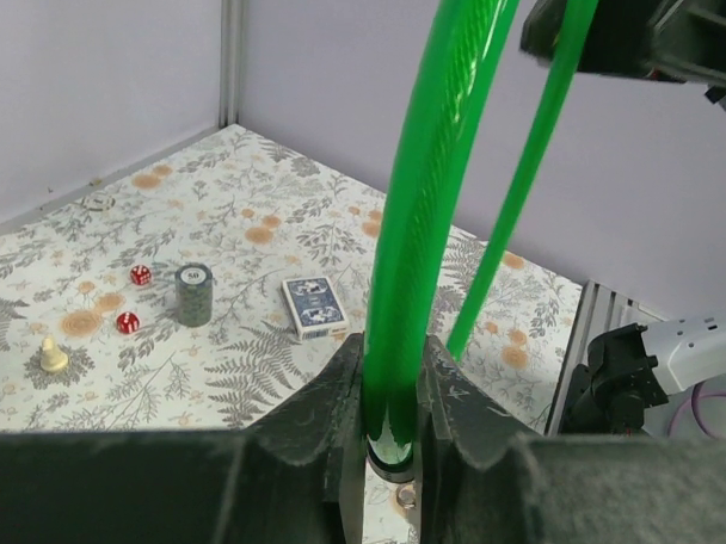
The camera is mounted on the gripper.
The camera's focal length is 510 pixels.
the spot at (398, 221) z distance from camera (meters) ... 0.081
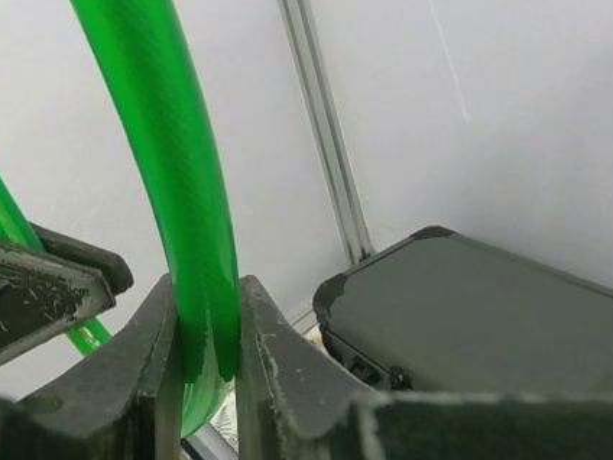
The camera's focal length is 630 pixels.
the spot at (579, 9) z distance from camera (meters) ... 0.629
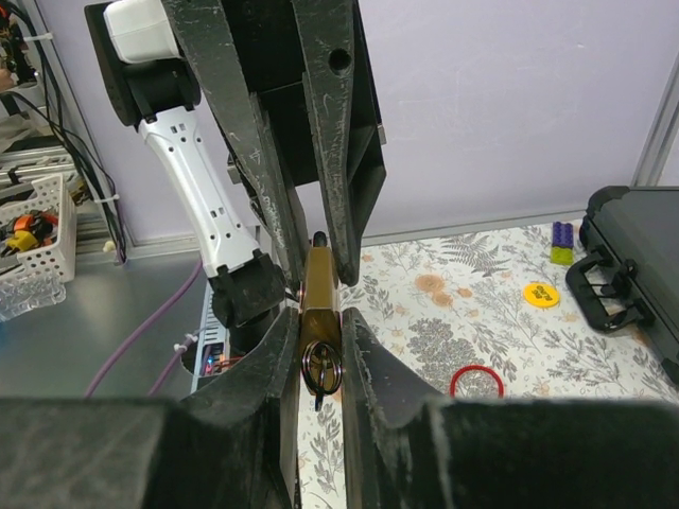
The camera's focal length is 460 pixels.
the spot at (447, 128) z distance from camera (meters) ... 0.822
